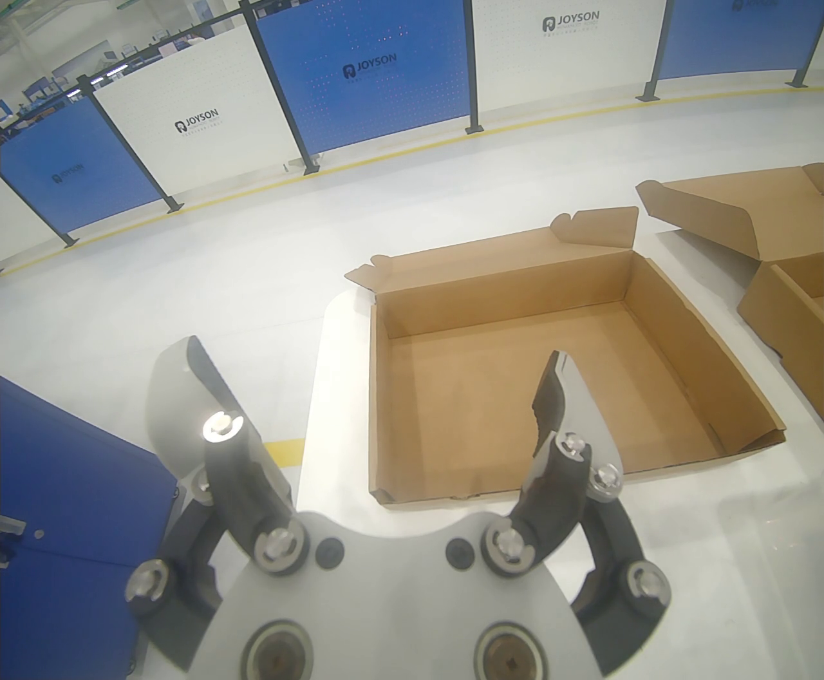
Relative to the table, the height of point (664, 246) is 0 millimeters.
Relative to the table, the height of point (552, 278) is 45 millimeters.
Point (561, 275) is 47 millimeters above the table.
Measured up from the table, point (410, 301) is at 45 millimeters.
